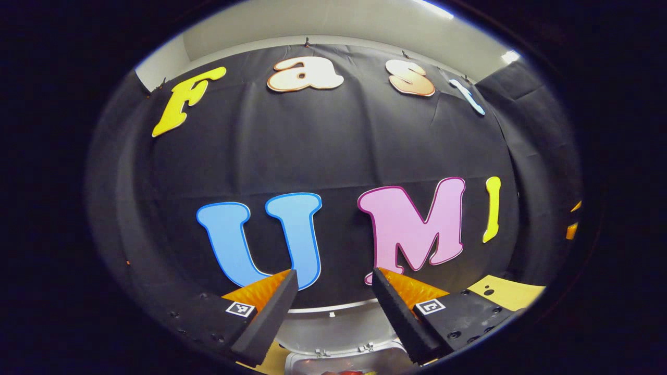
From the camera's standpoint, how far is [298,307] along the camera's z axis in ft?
1.237

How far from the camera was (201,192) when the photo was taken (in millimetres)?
346

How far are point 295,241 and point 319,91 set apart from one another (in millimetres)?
467

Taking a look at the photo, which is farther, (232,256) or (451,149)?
(451,149)

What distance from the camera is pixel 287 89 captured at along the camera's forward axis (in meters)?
0.390

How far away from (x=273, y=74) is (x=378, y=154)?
45.8 cm

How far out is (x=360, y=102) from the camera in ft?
1.332

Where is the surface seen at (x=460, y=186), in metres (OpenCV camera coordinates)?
(0.397, -0.021, 0.413)

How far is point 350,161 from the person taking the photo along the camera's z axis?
396mm

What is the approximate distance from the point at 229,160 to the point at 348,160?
0.308 metres

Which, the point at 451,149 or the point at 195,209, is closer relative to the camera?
the point at 195,209

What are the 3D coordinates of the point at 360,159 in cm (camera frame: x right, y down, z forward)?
(6.5, -9.4, 39.8)

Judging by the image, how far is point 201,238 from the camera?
341 mm

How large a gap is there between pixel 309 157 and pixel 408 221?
311mm

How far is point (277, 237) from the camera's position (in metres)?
0.370

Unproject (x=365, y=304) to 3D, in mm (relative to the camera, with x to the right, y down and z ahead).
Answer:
(97, 390, 394)

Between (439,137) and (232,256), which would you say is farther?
(439,137)

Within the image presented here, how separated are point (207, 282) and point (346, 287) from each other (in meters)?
0.444

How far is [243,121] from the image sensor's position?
0.371 meters

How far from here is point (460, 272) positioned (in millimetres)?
423

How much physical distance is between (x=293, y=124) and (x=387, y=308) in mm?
444
